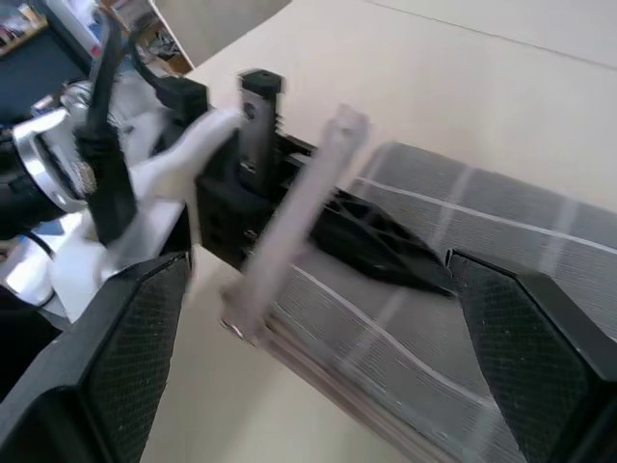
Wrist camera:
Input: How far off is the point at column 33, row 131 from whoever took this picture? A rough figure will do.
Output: Roughly 22 cm.
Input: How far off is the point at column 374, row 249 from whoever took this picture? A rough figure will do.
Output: Roughly 14 cm.
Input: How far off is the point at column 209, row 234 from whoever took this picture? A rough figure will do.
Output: Roughly 17 cm.
